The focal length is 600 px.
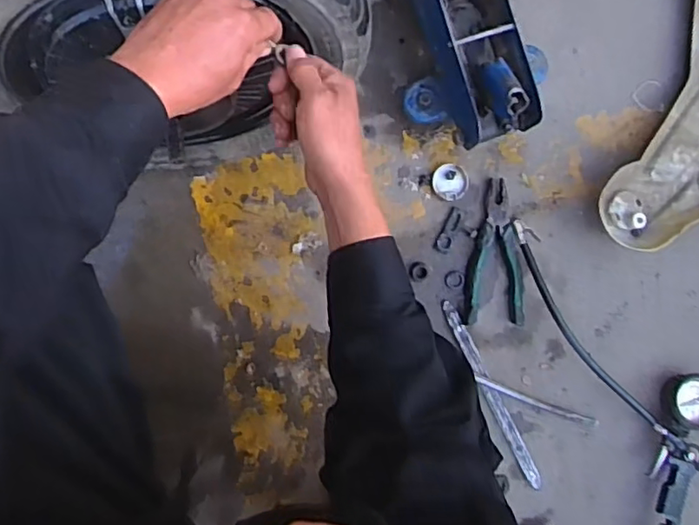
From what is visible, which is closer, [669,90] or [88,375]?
[88,375]

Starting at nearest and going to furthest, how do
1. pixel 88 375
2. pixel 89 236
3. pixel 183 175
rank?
1. pixel 89 236
2. pixel 88 375
3. pixel 183 175

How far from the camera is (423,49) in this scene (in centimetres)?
76.2

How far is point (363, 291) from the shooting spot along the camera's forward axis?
0.493 m

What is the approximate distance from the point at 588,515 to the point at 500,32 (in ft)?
2.091

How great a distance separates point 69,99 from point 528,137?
0.599 metres

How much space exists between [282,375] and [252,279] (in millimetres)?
132

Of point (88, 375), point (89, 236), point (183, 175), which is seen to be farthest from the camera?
point (183, 175)

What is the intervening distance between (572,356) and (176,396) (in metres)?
0.535

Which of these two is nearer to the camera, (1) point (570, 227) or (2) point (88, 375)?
(2) point (88, 375)

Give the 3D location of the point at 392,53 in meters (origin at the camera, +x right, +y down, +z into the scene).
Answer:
(0.056, -0.272, 0.777)

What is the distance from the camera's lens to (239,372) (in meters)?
0.778

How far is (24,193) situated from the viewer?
35.3cm

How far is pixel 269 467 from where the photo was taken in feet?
2.578

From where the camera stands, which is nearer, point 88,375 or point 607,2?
point 88,375

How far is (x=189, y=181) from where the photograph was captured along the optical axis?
764 mm

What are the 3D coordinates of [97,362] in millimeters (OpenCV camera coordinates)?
(-199, 79, 478)

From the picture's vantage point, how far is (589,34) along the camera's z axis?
80.3cm

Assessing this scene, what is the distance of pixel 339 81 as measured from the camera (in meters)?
0.504

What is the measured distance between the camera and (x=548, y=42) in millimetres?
808

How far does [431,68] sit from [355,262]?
0.374 metres

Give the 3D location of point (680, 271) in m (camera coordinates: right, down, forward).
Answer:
(0.464, 0.013, 0.829)

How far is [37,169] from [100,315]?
15.5 centimetres
